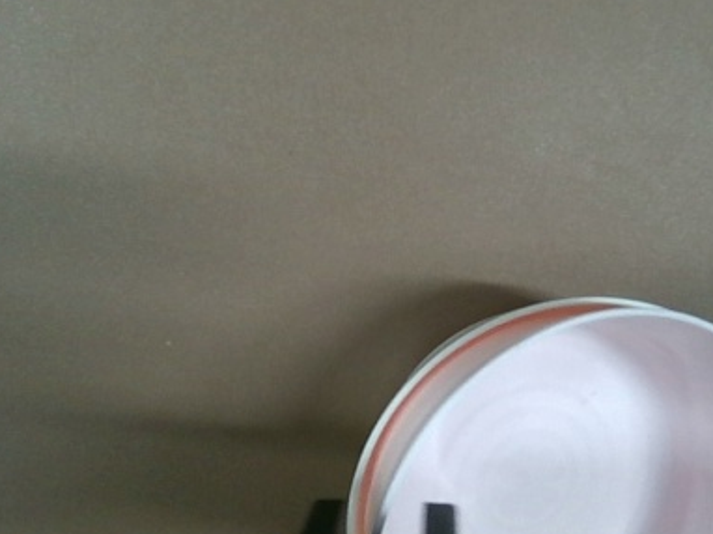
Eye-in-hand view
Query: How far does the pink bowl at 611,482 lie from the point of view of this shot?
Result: 0.209 m
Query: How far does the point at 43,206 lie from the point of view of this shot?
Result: 0.203 m
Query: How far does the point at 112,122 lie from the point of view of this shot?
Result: 0.202 m
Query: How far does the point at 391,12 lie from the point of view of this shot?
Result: 0.201 m
